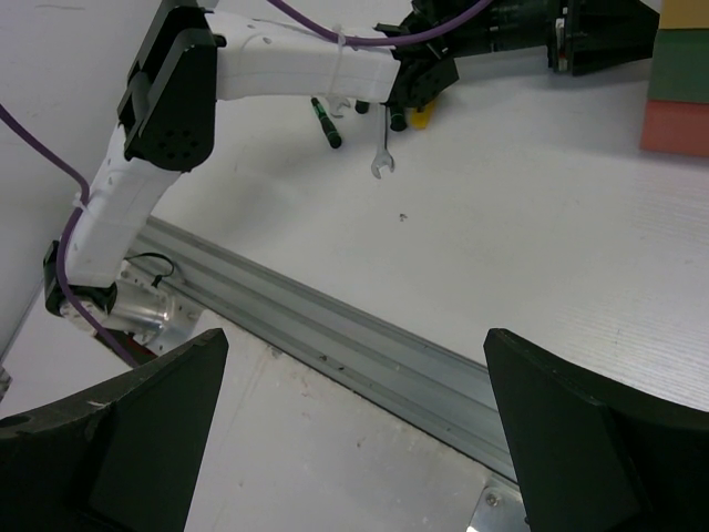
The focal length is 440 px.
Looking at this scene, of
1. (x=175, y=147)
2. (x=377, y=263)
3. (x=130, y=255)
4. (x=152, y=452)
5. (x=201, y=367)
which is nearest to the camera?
(x=152, y=452)

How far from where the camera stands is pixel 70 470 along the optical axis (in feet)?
0.228

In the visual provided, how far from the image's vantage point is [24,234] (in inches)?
30.73

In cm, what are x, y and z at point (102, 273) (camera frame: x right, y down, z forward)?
(-29.5, 0.5, 49.6)

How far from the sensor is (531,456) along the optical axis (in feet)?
0.364

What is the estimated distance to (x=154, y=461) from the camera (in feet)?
0.320

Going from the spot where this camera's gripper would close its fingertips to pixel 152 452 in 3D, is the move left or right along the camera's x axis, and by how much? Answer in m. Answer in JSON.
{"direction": "left", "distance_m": 0.044}

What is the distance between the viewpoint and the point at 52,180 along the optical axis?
2.588ft

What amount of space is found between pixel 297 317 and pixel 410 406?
173 millimetres

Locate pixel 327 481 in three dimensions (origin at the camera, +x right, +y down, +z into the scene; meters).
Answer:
(-0.033, 0.215, 0.438)

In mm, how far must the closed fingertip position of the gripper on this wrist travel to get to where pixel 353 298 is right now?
345

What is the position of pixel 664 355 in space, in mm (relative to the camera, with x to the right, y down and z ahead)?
(244, 69, 346)

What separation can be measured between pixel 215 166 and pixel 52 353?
1.370 feet

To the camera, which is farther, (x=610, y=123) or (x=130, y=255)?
(x=130, y=255)

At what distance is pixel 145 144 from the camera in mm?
376

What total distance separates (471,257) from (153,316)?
431mm

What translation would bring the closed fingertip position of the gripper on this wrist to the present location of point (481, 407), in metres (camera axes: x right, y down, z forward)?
(0.114, 0.104, 0.250)

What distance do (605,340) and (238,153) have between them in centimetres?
54.2

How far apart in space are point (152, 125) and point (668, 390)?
1.546ft

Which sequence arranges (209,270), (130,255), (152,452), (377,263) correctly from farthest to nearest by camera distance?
1. (130,255)
2. (209,270)
3. (377,263)
4. (152,452)

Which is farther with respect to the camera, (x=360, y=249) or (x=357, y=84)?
(x=360, y=249)

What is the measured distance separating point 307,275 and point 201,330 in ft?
0.561

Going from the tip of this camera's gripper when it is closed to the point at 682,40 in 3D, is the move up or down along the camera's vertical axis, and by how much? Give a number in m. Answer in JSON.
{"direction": "up", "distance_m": 0.168}

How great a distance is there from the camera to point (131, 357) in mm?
616

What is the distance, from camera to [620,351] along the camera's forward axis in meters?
0.360

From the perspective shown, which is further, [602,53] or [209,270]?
[209,270]

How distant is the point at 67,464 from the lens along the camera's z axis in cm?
6.9
